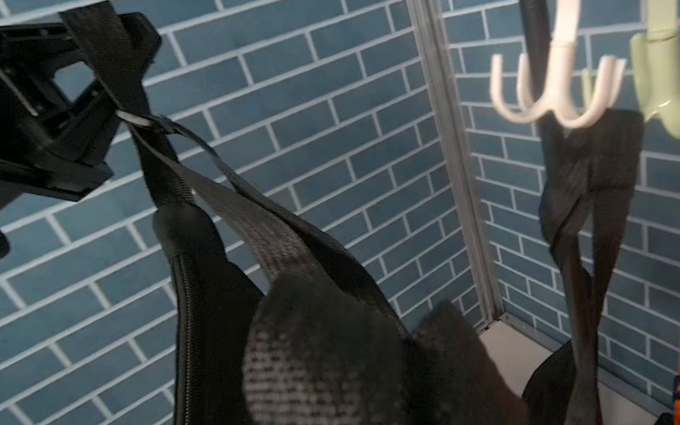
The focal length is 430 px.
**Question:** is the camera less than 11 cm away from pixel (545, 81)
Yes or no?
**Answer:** no

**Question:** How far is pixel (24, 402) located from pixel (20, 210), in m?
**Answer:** 0.205 m

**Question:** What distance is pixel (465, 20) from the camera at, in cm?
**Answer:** 57.1 cm

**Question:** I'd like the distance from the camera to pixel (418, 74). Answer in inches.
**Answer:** 25.8 in

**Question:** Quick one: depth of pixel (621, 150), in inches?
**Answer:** 8.3 in

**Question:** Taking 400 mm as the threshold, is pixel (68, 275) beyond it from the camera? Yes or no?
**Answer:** yes

